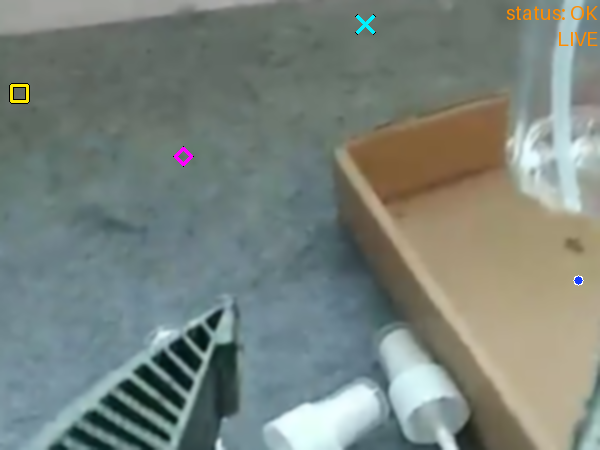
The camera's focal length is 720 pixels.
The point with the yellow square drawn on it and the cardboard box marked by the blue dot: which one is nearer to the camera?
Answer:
The cardboard box marked by the blue dot.
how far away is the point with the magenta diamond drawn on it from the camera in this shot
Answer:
14.4 inches.
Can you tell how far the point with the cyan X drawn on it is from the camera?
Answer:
17.4 inches.
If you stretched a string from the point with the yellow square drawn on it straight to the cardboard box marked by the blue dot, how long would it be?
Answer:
12.4 inches.
